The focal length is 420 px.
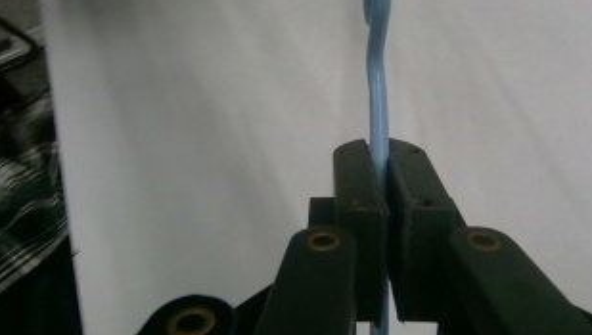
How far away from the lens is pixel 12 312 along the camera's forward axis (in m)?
0.271

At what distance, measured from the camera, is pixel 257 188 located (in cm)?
23.9

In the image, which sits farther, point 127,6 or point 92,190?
point 127,6

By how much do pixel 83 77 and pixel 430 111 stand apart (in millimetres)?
229

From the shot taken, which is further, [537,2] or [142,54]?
[142,54]

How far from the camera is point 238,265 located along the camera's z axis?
0.226 metres

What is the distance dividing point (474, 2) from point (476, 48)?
0.036 m

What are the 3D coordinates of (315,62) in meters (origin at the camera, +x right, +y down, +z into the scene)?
(0.013, -0.067, 0.263)

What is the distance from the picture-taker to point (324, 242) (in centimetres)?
7.5

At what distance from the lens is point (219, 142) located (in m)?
0.254

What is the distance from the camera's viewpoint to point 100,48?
298 millimetres

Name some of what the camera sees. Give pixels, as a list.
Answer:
- hanger [376,71]

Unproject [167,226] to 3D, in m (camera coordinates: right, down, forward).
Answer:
(-0.071, 0.033, 0.241)

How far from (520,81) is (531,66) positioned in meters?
0.013

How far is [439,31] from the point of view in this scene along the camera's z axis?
10.01 inches

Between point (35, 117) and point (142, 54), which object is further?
point (35, 117)

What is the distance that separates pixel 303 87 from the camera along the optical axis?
0.258m

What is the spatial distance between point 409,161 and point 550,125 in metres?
0.172
